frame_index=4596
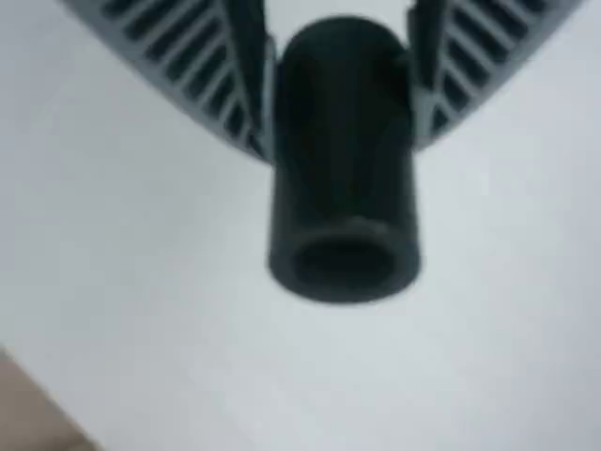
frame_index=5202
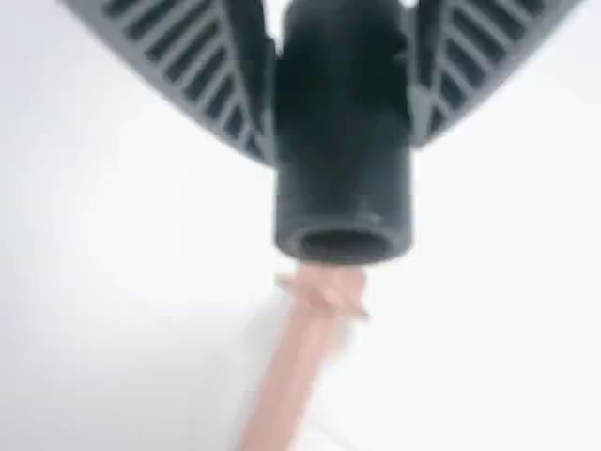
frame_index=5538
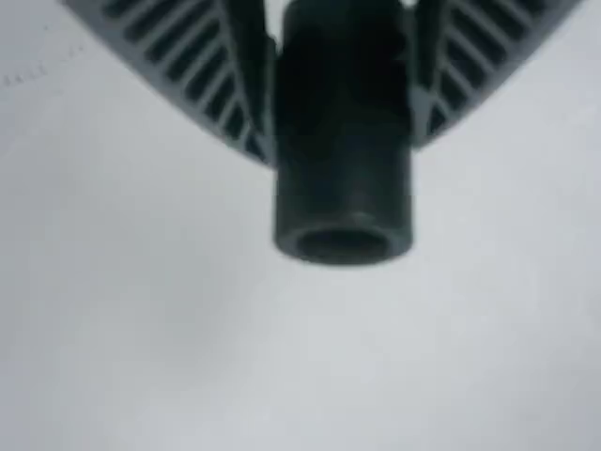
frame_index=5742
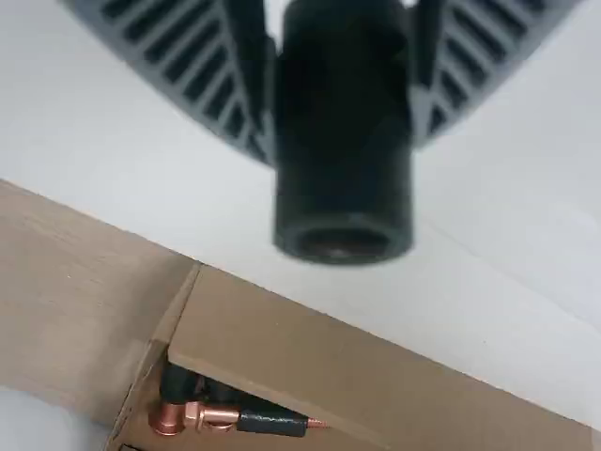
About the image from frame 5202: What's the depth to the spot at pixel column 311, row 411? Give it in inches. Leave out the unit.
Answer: 8.4
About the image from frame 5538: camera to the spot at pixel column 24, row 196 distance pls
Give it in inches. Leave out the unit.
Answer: 7.3
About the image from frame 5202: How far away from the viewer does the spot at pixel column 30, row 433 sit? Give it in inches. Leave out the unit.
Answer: 8.6
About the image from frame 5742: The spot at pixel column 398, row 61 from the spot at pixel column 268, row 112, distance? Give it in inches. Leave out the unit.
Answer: 1.1
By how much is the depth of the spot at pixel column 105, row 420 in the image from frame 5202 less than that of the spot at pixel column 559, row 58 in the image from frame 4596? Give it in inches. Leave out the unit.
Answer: 2.6
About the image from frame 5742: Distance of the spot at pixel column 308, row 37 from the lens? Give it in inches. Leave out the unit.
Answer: 3.4
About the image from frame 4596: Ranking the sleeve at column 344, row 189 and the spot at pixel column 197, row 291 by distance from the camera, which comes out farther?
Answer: spot at pixel column 197, row 291
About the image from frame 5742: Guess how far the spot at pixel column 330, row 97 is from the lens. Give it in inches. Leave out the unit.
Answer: 3.2
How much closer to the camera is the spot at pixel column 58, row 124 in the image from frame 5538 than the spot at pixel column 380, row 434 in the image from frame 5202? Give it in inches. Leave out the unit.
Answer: 1.2
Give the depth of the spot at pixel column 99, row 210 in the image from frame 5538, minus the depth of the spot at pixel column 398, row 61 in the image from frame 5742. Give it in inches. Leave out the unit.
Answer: 4.1
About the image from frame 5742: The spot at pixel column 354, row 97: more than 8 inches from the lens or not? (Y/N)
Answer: N.
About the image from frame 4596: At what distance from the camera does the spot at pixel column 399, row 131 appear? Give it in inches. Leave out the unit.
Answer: 2.5
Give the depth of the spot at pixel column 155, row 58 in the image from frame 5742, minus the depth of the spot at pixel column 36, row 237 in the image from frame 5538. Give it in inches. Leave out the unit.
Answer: -4.8
